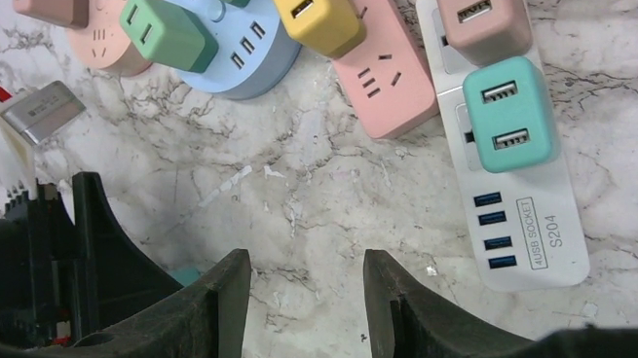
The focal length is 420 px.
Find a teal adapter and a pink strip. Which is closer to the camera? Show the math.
Teal adapter: pixel (507, 113), depth ≈ 15.3 cm
Pink strip: pixel (379, 53), depth ≈ 22.7 cm
Depths: 15.3 < 22.7
Closer to the camera: teal adapter
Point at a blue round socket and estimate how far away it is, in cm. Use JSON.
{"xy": [233, 53], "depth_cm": 27.5}
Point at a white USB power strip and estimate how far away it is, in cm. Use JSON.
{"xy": [521, 203], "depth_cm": 19.6}
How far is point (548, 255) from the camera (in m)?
0.192
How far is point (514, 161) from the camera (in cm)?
15.4
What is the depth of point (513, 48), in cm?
17.2
